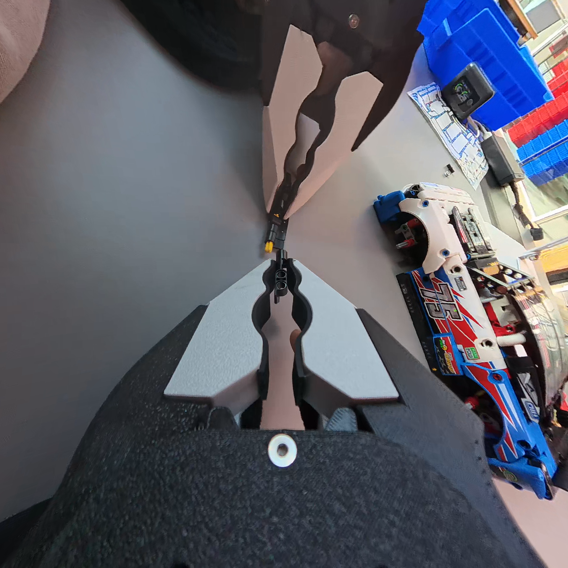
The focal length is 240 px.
Q: Which would the camera see as farther away: pixel 411,159 or pixel 338,159?
(a) pixel 411,159
(b) pixel 338,159
A: (a)
Q: Depth of pixel 254,18 from the viewer?
(a) 22 cm
(b) 10 cm
A: (a)
Q: Need depth of pixel 308,261 from the camera.
(a) 3 cm
(b) 10 cm
(c) 19 cm
(d) 6 cm
A: (c)
Q: Is pixel 47,423 set back farther from the camera than pixel 279,301?
(a) No
(b) Yes
A: (a)
Q: Camera distance of pixel 280,386?
(a) 3 cm
(b) 7 cm
(c) 15 cm
(d) 2 cm
A: (c)
Q: Based on this photo, what's the distance between pixel 279,301 and pixel 338,159?
(a) 10 cm
(b) 15 cm
A: (a)
Q: What is the direct line distance between pixel 47,423 and pixel 280,386?
(a) 23 cm
(b) 112 cm
(c) 11 cm
(d) 51 cm
A: (c)
